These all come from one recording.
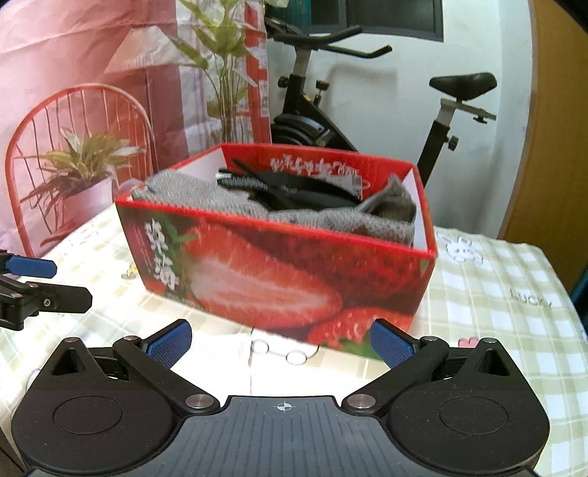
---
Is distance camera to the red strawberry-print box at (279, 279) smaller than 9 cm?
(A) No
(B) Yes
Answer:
A
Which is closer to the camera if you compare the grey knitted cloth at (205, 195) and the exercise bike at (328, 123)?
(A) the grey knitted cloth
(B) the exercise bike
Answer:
A
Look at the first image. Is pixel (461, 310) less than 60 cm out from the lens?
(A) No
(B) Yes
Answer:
B
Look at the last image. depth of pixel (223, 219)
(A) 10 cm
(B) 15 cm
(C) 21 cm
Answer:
C
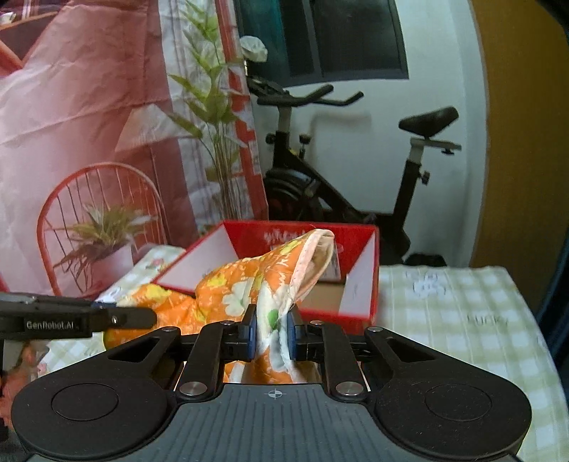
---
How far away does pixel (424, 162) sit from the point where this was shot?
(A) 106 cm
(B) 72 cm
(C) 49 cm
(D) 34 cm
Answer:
A
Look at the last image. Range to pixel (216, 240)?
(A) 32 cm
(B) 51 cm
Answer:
B
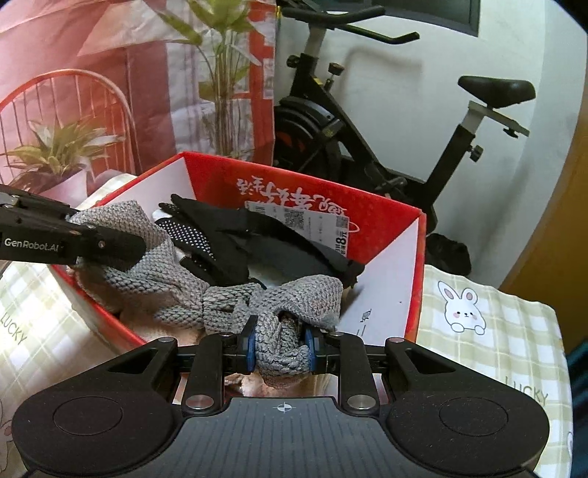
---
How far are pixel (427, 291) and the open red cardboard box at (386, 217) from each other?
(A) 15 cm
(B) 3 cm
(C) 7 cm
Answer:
A
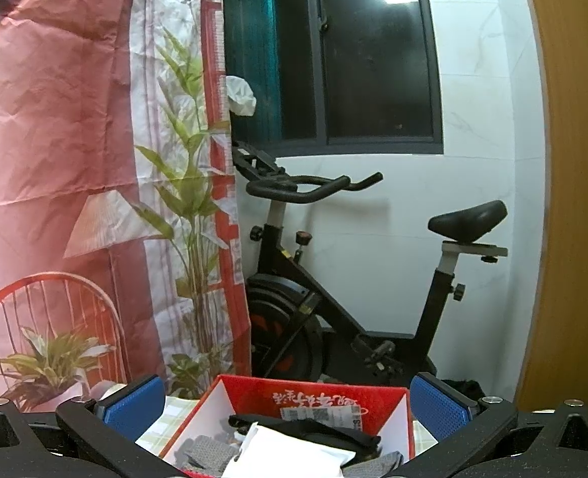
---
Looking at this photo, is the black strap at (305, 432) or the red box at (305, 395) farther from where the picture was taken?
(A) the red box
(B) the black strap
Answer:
A
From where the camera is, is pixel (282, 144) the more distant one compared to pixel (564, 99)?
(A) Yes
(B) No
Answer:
A
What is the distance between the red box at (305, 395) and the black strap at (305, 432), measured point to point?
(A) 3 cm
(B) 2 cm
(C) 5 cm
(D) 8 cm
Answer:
D
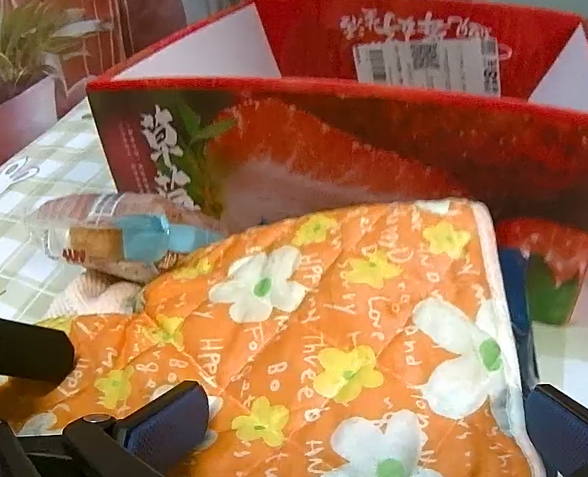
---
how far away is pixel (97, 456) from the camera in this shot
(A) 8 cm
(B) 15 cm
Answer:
A
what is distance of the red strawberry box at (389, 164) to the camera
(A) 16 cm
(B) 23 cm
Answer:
B
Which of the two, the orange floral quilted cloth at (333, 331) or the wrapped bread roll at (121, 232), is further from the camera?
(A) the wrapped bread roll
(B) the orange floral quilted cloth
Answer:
A
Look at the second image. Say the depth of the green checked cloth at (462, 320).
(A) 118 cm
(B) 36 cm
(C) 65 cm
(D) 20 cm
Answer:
B
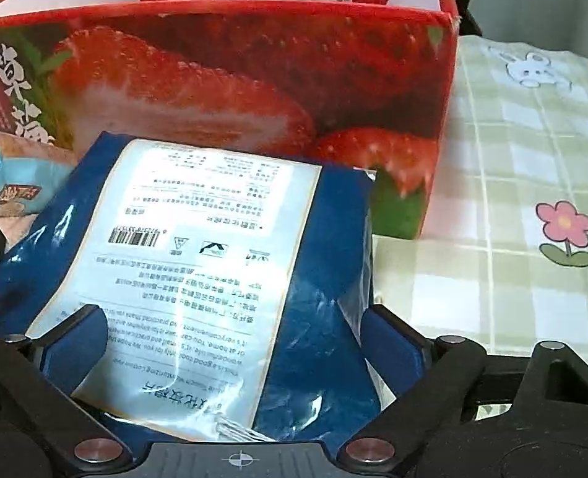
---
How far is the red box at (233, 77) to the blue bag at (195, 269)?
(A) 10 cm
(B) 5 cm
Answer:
A
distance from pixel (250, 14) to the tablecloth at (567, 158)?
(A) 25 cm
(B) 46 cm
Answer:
A
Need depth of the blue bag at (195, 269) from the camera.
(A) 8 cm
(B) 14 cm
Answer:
B
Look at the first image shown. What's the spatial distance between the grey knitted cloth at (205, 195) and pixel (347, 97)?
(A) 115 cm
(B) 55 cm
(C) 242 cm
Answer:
A
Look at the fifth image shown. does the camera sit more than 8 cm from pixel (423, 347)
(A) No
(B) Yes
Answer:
B
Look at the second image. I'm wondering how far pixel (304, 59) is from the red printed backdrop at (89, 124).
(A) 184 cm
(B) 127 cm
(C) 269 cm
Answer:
B
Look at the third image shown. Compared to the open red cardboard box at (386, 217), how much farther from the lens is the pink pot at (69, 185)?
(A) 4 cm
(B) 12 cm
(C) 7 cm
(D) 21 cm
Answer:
D
